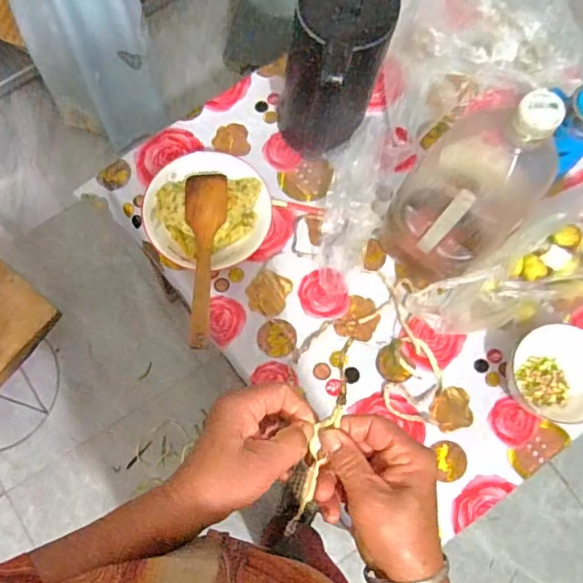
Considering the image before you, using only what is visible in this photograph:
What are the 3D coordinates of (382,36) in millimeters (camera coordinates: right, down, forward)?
(110, -320, 743)

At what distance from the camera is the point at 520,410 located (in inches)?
31.64

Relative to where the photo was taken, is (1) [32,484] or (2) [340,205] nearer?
(2) [340,205]

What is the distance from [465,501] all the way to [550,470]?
669mm

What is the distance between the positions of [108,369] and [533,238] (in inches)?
38.08

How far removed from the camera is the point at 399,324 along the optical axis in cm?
83.4

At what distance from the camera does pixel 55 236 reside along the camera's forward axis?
54.93 inches

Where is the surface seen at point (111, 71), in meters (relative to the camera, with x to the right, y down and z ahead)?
(-0.431, -0.511, 1.257)

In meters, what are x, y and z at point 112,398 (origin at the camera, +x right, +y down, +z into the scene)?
(-0.458, 0.273, 1.241)

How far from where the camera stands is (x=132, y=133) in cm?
139.1

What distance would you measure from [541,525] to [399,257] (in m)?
0.819

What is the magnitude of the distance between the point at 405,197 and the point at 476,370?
11.14 inches

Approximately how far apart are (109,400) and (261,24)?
1.129 meters

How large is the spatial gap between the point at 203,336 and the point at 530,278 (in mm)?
516

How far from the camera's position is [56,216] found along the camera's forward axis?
1412mm

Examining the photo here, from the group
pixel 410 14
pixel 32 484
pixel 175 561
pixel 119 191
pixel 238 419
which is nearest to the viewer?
pixel 175 561

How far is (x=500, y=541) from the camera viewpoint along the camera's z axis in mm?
1216

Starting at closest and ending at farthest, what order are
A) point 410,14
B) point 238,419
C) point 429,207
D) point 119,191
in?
point 238,419 → point 429,207 → point 119,191 → point 410,14

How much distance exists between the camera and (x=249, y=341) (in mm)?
800

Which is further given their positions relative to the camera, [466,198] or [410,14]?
[410,14]

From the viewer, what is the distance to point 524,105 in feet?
2.019

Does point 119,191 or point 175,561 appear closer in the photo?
point 175,561

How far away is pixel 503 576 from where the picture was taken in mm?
1182
